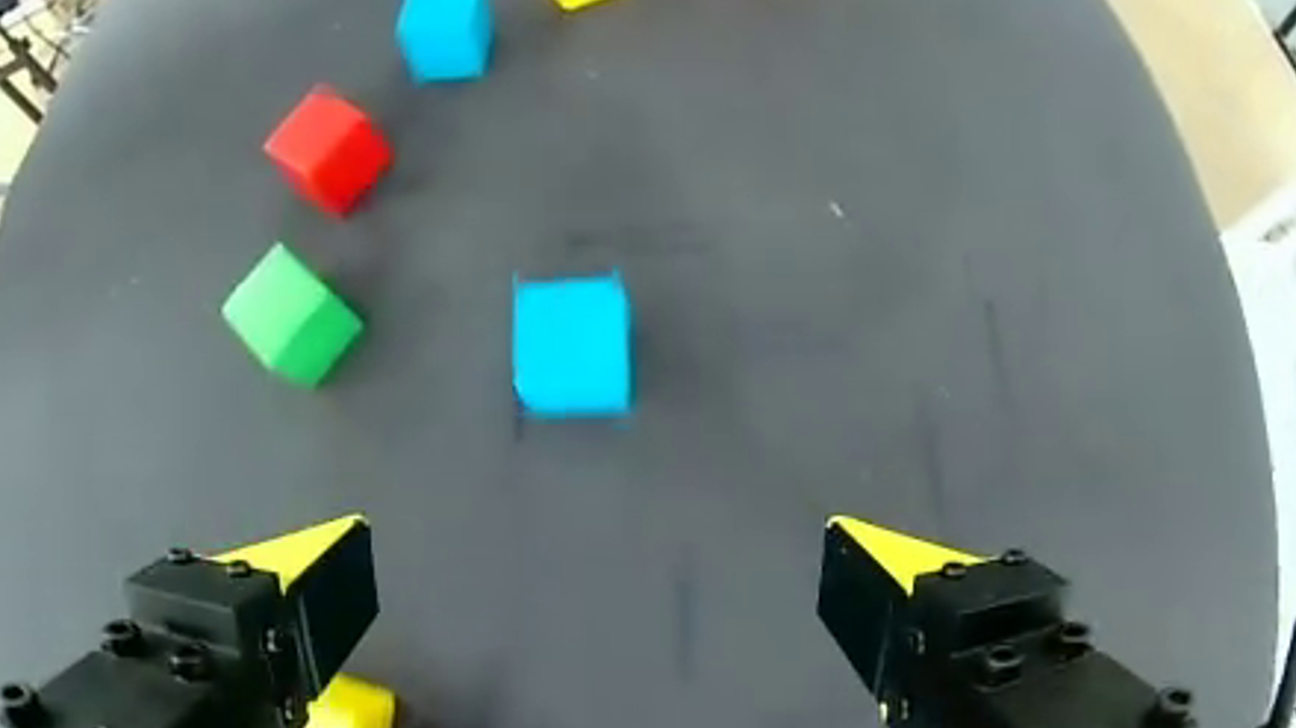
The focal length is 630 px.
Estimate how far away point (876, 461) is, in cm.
18.0
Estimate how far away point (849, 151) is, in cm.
22.2
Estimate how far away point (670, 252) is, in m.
0.207
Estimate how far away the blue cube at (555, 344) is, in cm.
16.6
